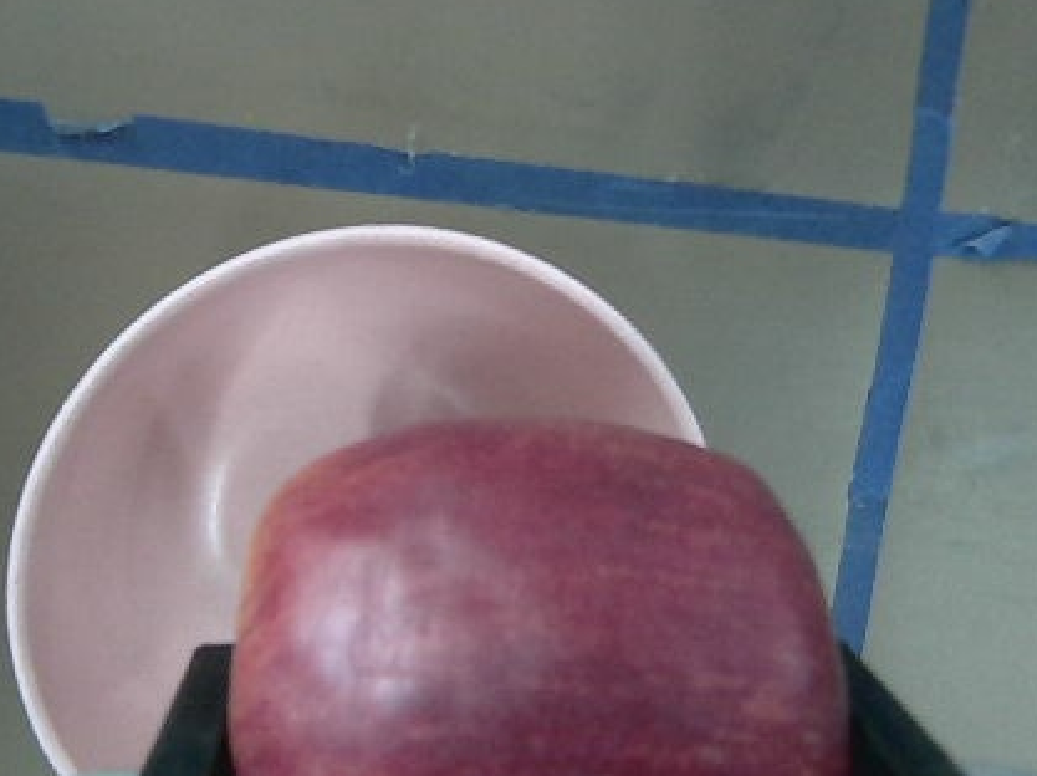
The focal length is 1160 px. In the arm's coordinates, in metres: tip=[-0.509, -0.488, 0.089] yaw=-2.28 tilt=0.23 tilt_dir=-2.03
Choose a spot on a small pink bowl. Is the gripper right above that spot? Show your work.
Small pink bowl: pixel (324, 339)
Where the gripper would land: (519, 703)
Error right in the picture ≈ -0.016 m
Error up in the picture ≈ 0.044 m
Picture right, in the arm's axes = (cos(yaw), sin(yaw)) = (cos(-2.28), sin(-2.28)) = (-0.651, -0.759)
Picture up, in the arm's axes = (-sin(yaw), cos(yaw)) = (0.759, -0.651)
Move = error right × picture right + error up × picture up = -0.016 × (-0.651, -0.759) + 0.044 × (0.759, -0.651) = (0.044, -0.017) m
Target = tip + move = (-0.509, -0.488) + (0.044, -0.017) = (-0.465, -0.505) m
Length of the move = √(0.044² + (-0.017)²) = 0.047 m
Lined up (within 0.02 m)? 0.047 ≥ 0.02, so no
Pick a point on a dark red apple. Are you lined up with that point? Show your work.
Dark red apple: pixel (540, 705)
Where the gripper would land: (519, 703)
Error right in the picture ≈ -0.009 m
Error up in the picture ≈ 0.017 m
Picture right, in the arm's axes = (cos(yaw), sin(yaw)) = (cos(-2.28), sin(-2.28)) = (-0.651, -0.759)
Picture up, in the arm's axes = (-sin(yaw), cos(yaw)) = (0.759, -0.651)
Move = error right × picture right + error up × picture up = -0.009 × (-0.651, -0.759) + 0.017 × (0.759, -0.651) = (0.019, -0.004) m
Target = tip + move = (-0.509, -0.488) + (0.019, -0.004) = (-0.490, -0.492) m
Length of the move = √(0.019² + (-0.004)²) = 0.019 m
Lined up (within 0.02 m)? 0.019 < 0.02, so yes
